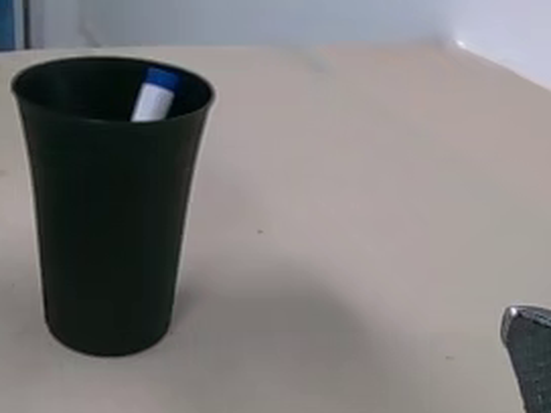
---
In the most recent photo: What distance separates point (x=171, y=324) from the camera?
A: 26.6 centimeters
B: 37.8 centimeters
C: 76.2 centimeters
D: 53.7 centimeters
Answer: B: 37.8 centimeters
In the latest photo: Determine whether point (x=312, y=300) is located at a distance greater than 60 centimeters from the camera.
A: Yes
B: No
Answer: B: No
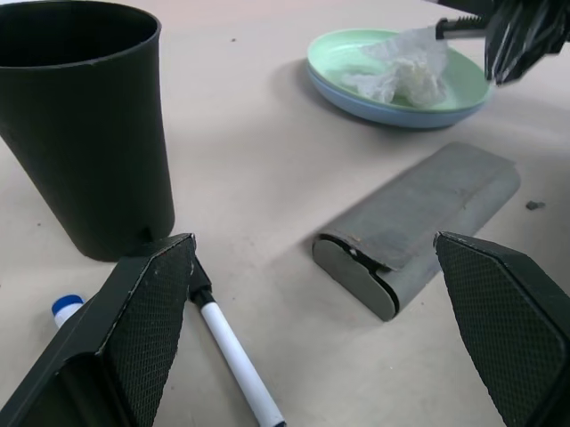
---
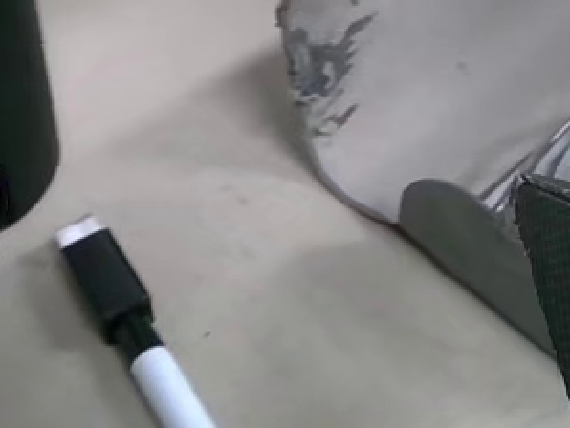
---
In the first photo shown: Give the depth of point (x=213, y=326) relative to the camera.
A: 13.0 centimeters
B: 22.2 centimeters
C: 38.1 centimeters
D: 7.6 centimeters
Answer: C: 38.1 centimeters
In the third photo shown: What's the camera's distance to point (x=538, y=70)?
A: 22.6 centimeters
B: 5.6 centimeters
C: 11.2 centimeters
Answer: A: 22.6 centimeters
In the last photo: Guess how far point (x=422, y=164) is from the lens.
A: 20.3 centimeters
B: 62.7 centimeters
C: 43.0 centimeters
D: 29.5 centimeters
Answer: A: 20.3 centimeters
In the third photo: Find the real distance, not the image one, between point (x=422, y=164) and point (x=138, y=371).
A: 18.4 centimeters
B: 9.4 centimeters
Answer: B: 9.4 centimeters
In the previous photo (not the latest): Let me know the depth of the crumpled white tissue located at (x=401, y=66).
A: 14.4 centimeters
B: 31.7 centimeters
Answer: B: 31.7 centimeters
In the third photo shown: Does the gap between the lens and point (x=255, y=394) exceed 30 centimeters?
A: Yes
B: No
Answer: B: No
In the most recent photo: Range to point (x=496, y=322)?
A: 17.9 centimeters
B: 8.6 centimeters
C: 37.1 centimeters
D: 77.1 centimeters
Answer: A: 17.9 centimeters
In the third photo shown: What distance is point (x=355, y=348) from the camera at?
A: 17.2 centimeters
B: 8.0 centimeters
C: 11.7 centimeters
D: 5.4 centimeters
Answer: A: 17.2 centimeters
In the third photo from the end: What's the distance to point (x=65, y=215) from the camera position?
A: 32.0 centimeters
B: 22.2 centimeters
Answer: A: 32.0 centimeters
